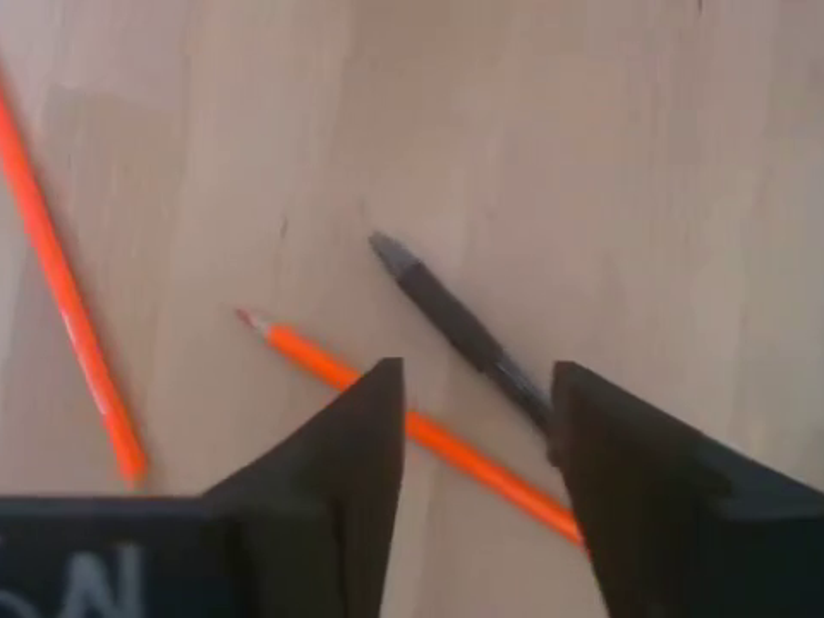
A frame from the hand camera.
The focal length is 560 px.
Does the robot need to move its hand up or down, as its camera sees things, to point at the orange pencil seen at column 433, row 436? Reply in plain English.
Judging by the wrist camera, the tool tip reaches alignment with the orange pencil seen at column 433, row 436 by moving down.

Fingertips: closer than 15 centimetres to the black pen seen at column 457, row 335? Yes or no?
yes

For this image, determine the depth of the orange pencil seen at column 433, row 436. Report lengths in cm. Reply in plain English.
The camera depth at the orange pencil seen at column 433, row 436 is 17.9 centimetres.

